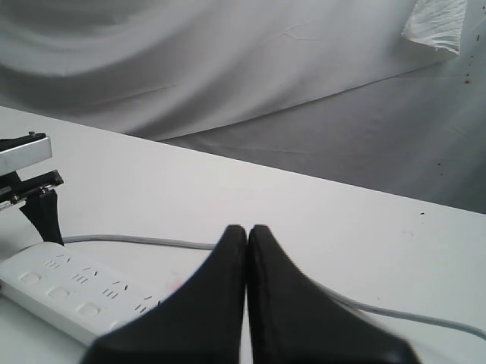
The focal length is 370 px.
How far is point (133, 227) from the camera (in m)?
0.529
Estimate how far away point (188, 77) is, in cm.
128.0
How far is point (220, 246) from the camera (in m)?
0.100
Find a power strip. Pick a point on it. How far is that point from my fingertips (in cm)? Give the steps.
Where the fingertips would meet: at (247, 271), depth ≈ 12.0 cm
Power strip: at (85, 299), depth ≈ 35.6 cm
Ahead = object depth − fingertip depth = 35.6 − 12.0 = 23.6 cm
Right of the fingertips ≈ -14.9 cm
Down from the fingertips ≈ 9.2 cm
Straight-line distance = √(ahead² + right² + down²) = √(23.6² + (-14.9)² + 9.2²) = 29.4 cm
